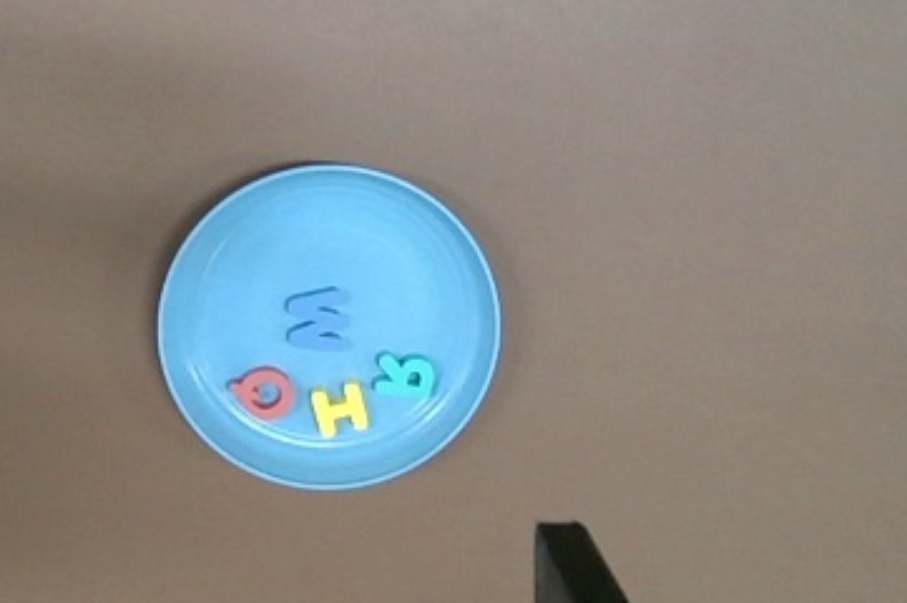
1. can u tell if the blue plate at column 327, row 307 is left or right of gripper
Right.
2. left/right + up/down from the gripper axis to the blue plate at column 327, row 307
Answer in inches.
0.9 inches right, 2.4 inches down.
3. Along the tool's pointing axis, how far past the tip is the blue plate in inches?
16.0 inches.
